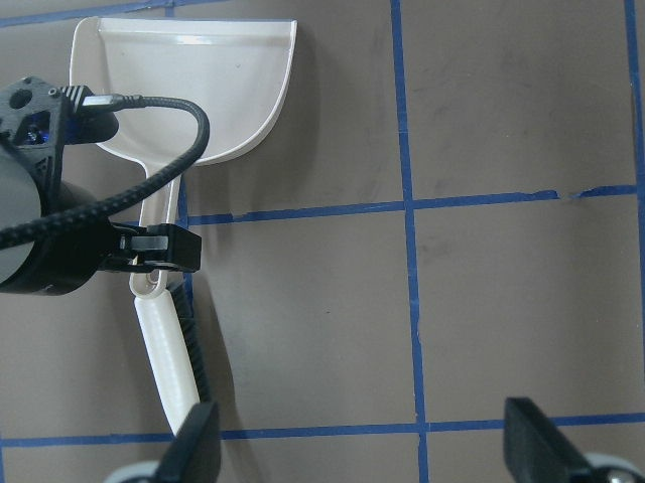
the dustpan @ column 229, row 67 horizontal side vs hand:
Left.
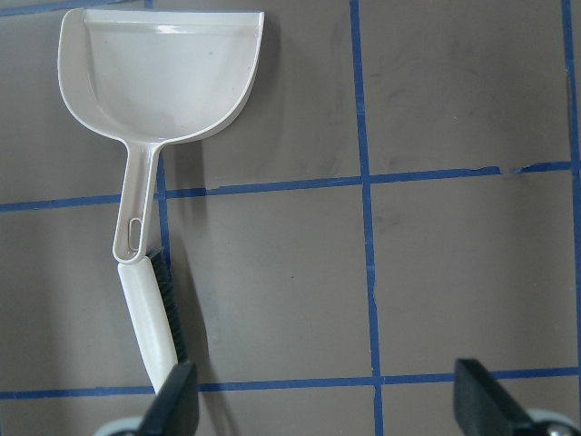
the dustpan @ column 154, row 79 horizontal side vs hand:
Left.
